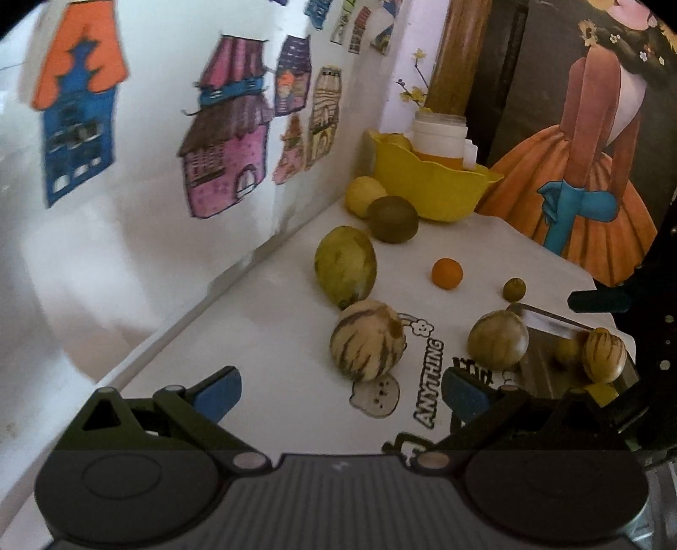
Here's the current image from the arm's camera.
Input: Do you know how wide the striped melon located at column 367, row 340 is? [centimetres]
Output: 4.8 centimetres
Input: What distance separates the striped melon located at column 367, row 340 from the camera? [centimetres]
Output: 18.1 centimetres
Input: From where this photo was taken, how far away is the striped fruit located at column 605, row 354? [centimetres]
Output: 21.7 centimetres
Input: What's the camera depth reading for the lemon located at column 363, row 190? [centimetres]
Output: 38.0 centimetres
